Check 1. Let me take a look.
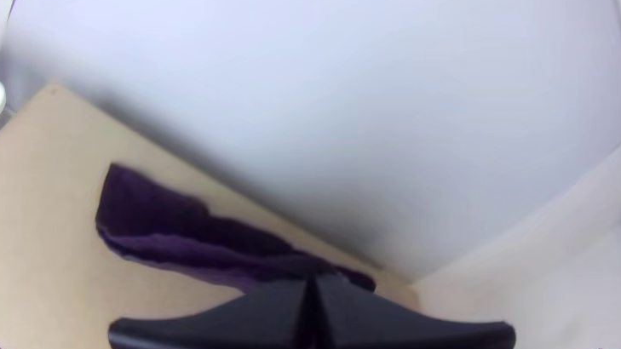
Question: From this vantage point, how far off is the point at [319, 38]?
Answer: 0.573 meters

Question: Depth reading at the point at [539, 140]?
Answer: 0.733 meters

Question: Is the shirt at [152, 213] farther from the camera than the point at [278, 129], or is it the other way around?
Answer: the point at [278, 129]

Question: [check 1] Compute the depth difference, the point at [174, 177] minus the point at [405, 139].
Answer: -0.250 meters

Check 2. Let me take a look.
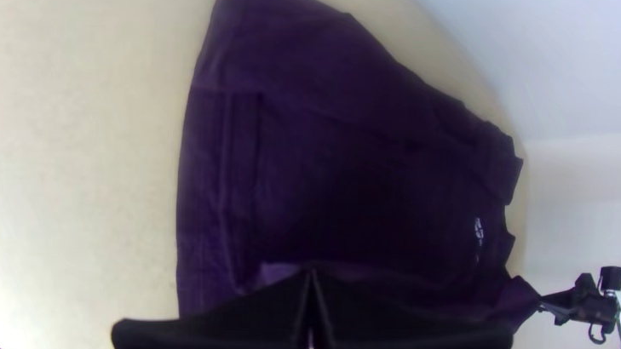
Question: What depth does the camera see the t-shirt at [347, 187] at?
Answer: 0.264 meters

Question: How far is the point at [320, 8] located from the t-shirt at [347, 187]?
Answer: 0.170 meters

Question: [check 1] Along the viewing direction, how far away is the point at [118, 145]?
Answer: 0.435 meters

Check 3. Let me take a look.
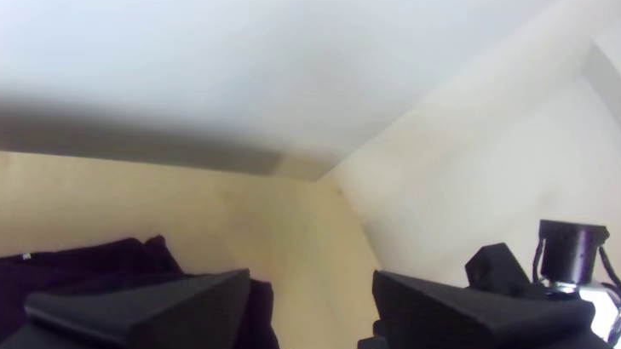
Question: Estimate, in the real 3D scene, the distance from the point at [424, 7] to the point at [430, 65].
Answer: 0.206 meters

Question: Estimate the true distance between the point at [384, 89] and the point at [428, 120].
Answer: 0.248 meters

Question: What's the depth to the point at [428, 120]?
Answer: 0.867 meters

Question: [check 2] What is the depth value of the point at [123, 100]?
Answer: 0.166 meters

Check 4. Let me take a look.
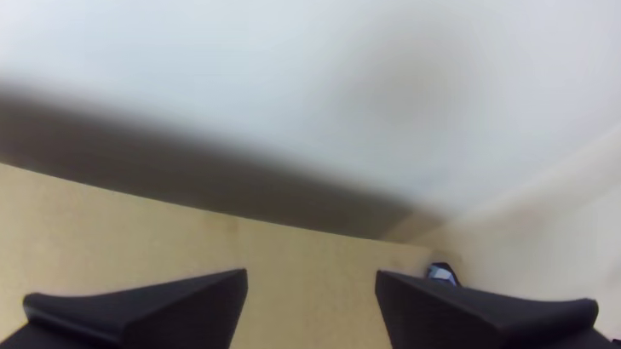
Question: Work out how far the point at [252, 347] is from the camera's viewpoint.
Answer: 0.259 meters

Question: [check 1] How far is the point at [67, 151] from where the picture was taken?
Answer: 0.347 meters

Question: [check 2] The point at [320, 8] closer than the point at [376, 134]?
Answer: yep

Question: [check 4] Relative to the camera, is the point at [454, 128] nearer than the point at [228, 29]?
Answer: nope

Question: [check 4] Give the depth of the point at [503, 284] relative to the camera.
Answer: 0.911 meters

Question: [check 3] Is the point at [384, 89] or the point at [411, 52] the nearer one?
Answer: the point at [411, 52]

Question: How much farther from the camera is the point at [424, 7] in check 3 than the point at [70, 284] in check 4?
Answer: 0.308 meters

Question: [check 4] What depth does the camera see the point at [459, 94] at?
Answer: 0.451 meters

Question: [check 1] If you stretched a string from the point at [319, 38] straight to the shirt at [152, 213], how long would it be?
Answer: 0.464 meters

